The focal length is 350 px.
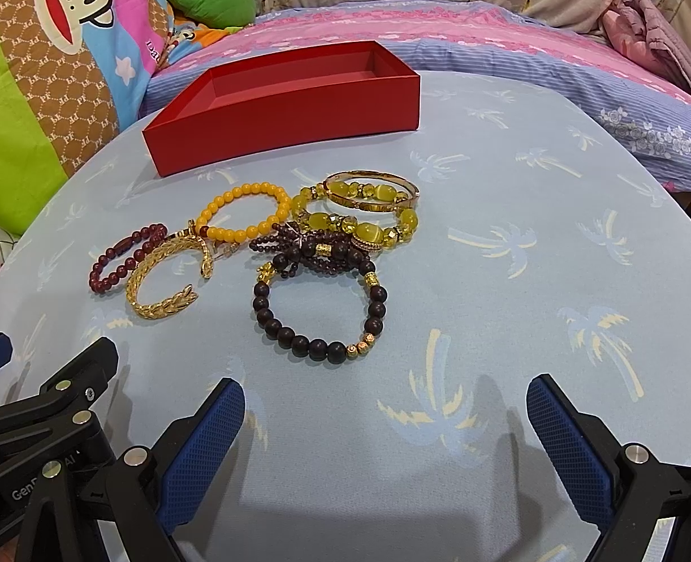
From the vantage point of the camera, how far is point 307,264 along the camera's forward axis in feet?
0.581

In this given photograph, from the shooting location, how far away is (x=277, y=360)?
0.483 ft

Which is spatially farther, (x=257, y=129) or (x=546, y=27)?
(x=546, y=27)

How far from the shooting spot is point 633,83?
0.393 metres

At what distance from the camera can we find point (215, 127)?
250mm

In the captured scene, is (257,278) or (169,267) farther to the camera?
(169,267)

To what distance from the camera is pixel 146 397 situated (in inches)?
5.48

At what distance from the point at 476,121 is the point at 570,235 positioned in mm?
165

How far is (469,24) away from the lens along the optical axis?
0.665m

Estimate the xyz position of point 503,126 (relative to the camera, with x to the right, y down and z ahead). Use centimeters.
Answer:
(14.3, -14.5, 28.0)

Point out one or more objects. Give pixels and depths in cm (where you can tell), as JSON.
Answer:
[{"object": "gold bangle", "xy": [367, 201]}, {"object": "orange bead bracelet", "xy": [242, 212]}, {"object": "empty red box", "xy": [283, 121], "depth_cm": 26.0}, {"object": "dark red bead bracelet", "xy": [120, 257]}, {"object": "gold cuff", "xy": [163, 277], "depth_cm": 19.2}, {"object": "black bead bracelet", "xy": [316, 309]}]

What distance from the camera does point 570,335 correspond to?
134mm

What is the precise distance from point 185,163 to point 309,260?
0.592ft

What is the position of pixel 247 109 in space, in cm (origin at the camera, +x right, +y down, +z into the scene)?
(-8.0, -13.3, 24.5)

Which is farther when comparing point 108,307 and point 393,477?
point 108,307

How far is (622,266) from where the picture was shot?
0.155 meters

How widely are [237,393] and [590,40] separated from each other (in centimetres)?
137.2

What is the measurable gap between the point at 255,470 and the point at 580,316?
15.8 centimetres
